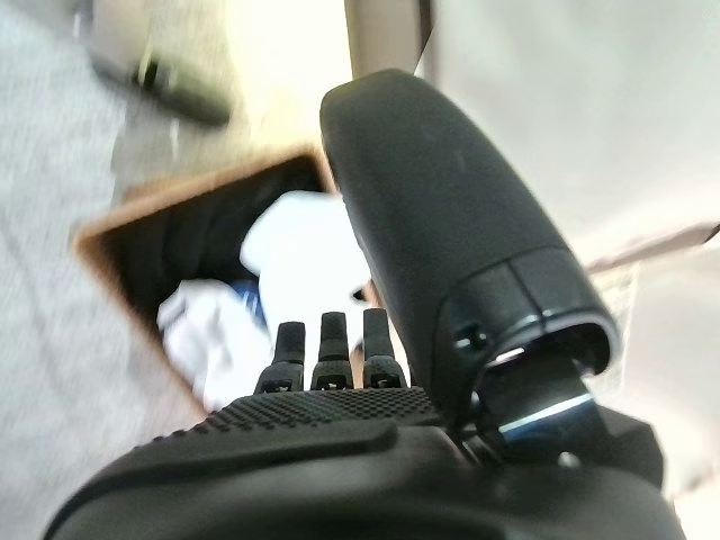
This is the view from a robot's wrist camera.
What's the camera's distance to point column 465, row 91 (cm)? 40 centimeters
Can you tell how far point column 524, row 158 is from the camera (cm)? 38 centimeters
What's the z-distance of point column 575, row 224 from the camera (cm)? 40 centimeters
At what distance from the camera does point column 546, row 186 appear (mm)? 385 millimeters
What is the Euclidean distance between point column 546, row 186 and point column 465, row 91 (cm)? 14 centimeters
